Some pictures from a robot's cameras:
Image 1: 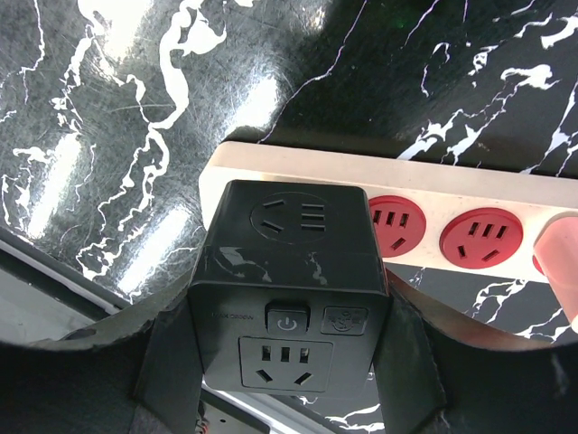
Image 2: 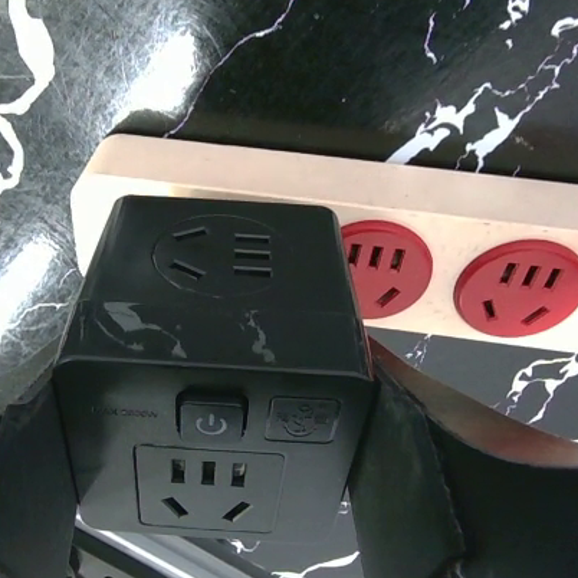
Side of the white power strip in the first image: right.
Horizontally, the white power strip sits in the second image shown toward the right.
